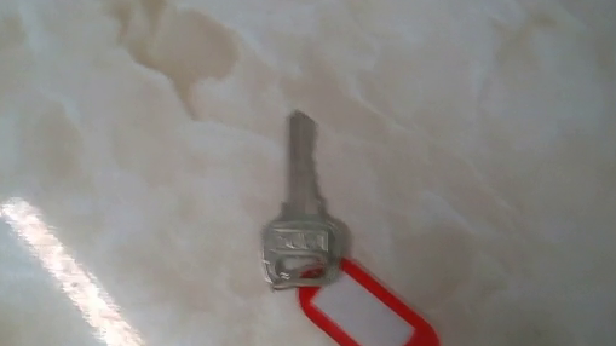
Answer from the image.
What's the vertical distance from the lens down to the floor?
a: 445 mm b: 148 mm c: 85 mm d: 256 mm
b
